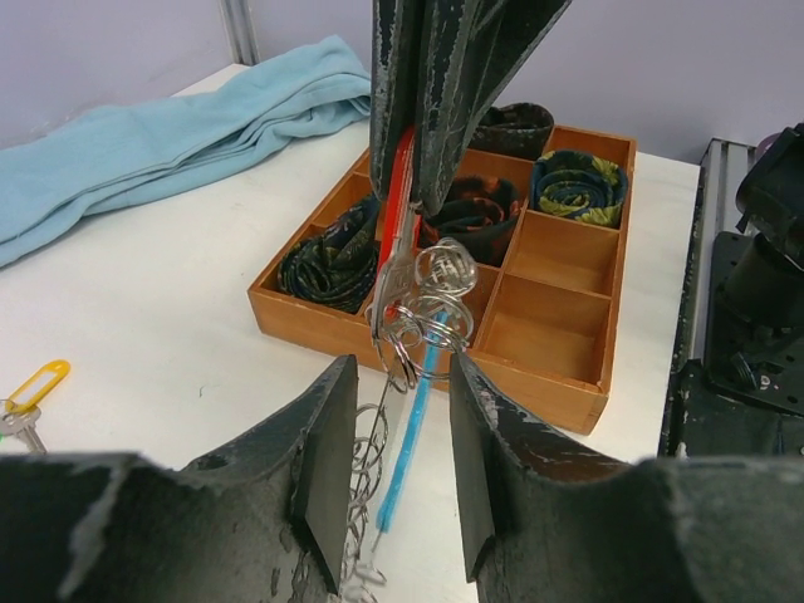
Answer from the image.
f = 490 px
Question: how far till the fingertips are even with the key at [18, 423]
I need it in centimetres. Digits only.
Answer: 7.0

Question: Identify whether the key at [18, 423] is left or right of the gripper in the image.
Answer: left

